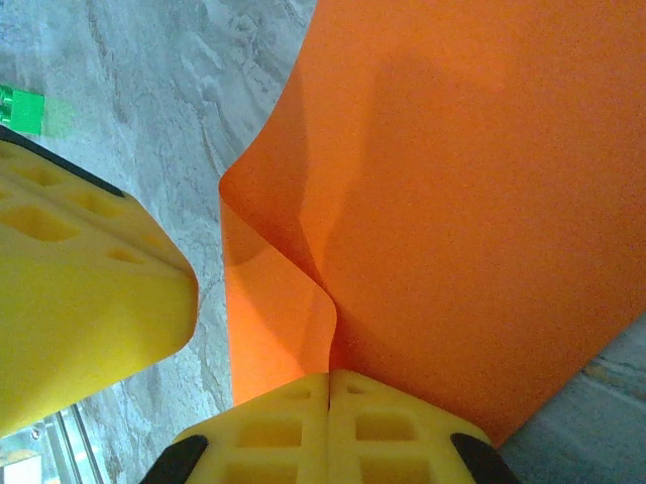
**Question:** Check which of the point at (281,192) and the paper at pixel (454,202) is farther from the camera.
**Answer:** the point at (281,192)

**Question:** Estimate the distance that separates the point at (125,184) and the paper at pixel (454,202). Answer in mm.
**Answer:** about 171 millimeters

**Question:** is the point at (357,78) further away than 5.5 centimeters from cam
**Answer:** yep

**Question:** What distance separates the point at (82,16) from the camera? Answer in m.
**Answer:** about 0.25 meters

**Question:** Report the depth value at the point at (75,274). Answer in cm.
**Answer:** about 6 centimeters

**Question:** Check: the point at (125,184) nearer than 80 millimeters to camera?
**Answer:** nope

